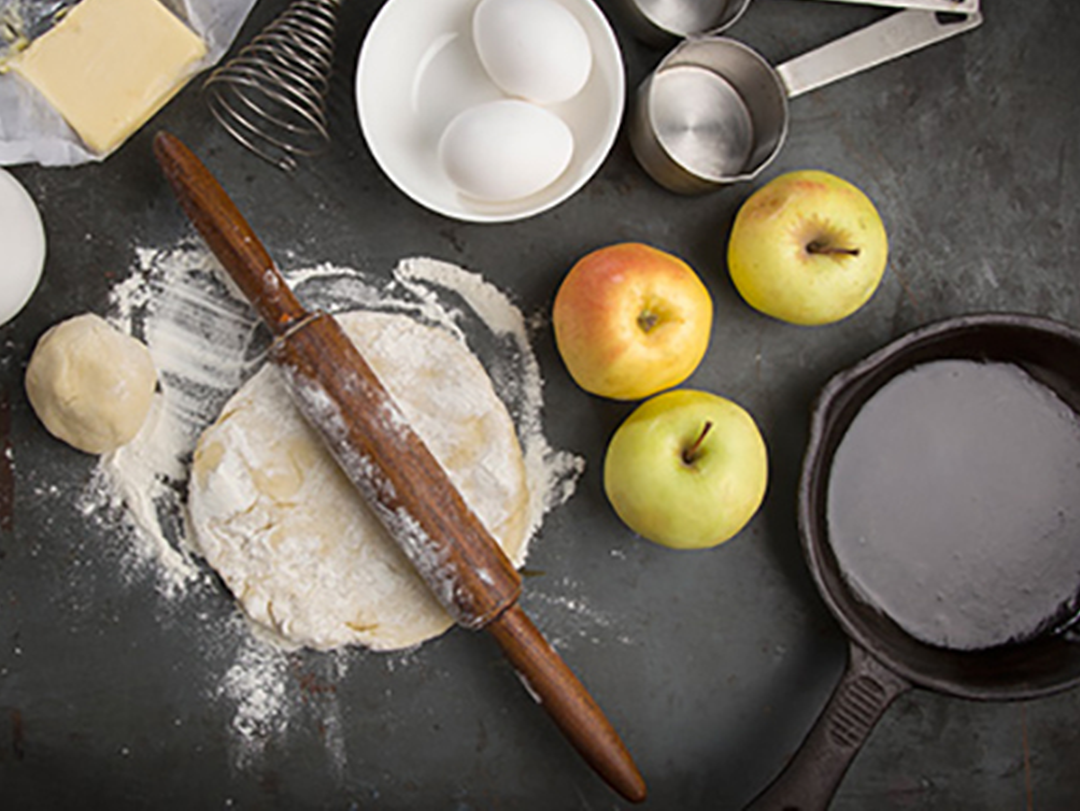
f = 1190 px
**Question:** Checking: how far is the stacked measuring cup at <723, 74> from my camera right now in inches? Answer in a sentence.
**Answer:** It's roughly 21.4 inches from the lens.

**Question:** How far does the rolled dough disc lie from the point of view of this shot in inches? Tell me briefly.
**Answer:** Depth: 20.2 inches.

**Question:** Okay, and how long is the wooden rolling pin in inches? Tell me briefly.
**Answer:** 13.3 inches, roughly.

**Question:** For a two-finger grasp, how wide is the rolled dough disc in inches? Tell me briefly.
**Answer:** Probably around 5.6 inches.

